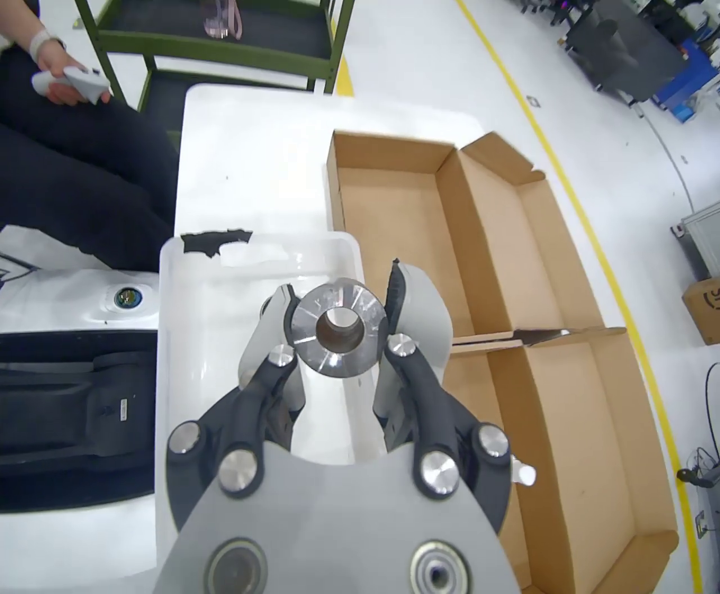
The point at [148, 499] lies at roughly 0.430 m from the camera.
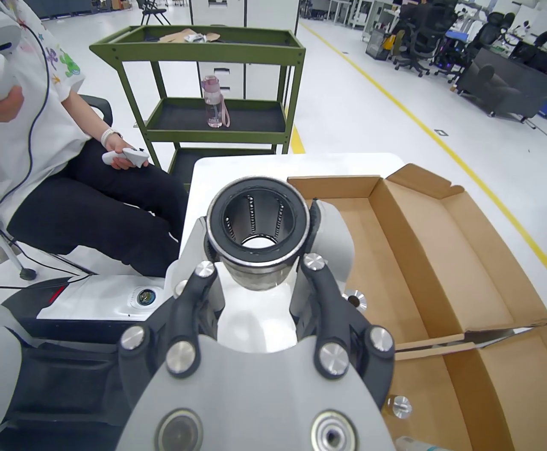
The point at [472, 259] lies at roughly 0.384 m from the camera.
